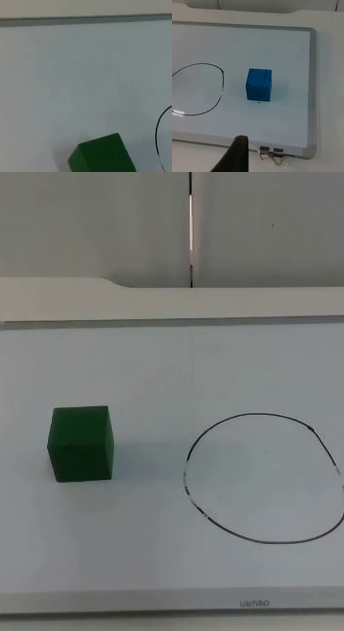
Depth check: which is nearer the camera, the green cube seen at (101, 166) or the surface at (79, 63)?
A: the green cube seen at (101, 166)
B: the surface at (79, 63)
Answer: A
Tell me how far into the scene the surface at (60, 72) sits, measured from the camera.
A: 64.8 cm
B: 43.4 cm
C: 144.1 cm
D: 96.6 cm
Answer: B
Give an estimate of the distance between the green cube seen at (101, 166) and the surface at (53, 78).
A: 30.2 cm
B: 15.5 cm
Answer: B
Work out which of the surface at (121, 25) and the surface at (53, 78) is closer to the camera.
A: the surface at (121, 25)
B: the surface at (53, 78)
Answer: B
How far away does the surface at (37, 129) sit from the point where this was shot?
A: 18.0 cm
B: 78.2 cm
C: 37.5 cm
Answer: C
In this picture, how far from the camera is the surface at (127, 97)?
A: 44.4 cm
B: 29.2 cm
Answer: A
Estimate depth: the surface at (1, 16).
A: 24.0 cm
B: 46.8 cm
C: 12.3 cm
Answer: B
